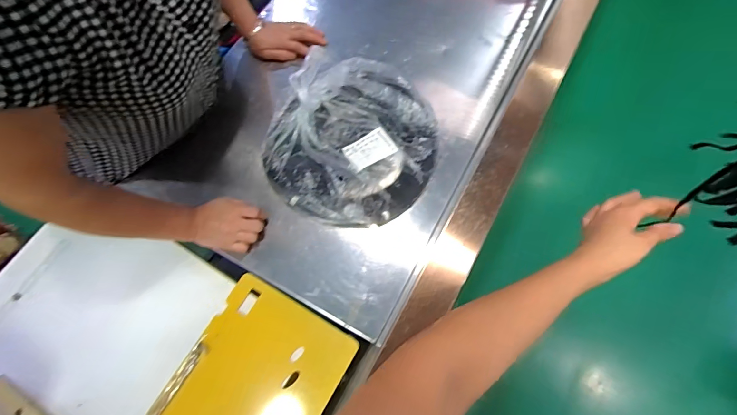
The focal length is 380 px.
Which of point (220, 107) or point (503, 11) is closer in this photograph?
point (220, 107)

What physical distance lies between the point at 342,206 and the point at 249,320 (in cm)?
23.8

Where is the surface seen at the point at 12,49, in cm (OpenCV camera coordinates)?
(-32.3, -14.3, 34.1)

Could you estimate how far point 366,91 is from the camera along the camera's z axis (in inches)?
25.78

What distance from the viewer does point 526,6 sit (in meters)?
0.812

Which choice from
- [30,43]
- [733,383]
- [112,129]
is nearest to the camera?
[30,43]

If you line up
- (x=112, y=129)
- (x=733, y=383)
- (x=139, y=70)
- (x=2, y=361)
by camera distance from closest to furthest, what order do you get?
(x=139, y=70), (x=112, y=129), (x=2, y=361), (x=733, y=383)

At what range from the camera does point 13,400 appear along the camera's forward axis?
0.579 meters

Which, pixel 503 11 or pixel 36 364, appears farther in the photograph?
pixel 503 11

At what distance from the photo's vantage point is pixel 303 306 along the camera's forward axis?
2.023 feet

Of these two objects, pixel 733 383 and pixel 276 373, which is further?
pixel 733 383

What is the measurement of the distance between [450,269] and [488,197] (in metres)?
0.102

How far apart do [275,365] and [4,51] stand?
1.629 feet

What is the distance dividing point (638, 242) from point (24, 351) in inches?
36.59

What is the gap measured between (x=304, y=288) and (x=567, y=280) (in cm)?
39.0

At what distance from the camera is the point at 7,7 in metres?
0.338

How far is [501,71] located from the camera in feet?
2.446

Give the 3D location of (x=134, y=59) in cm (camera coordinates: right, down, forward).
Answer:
(-27.9, -17.6, 44.8)

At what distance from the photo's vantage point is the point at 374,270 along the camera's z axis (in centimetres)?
61.9

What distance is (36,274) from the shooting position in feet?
2.161

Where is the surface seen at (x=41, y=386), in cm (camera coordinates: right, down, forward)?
(-55.2, 30.2, 63.5)

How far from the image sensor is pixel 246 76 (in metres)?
0.767

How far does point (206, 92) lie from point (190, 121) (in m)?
0.065
